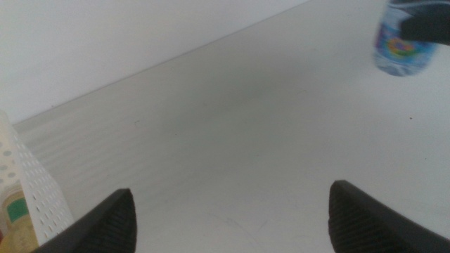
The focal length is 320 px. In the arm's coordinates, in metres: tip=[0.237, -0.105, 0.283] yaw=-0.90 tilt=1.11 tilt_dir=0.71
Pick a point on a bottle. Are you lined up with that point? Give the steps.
Bottle: at (19, 242)
Where the gripper would land, going straight down: below the image
Error right in the image ≈ -0.238 m
Error up in the image ≈ 0.081 m
Image right, in the arm's axes = (cos(yaw), sin(yaw)) = (cos(-0.90), sin(-0.90)) = (0.622, -0.783)
Image up, in the arm's axes = (-sin(yaw), cos(yaw)) = (0.783, 0.622)
Move = error right × image right + error up × image up = -0.238 × (0.622, -0.783) + 0.081 × (0.783, 0.622) = (-0.085, 0.237) m
Goal = tip + move = (0.237, -0.105) + (-0.085, 0.237) = (0.152, 0.132) m
Distance to move = √((-0.085)² + 0.237²) = 0.252 m
Lined up (within 0.02 m)? 0.252 ≥ 0.02, so no
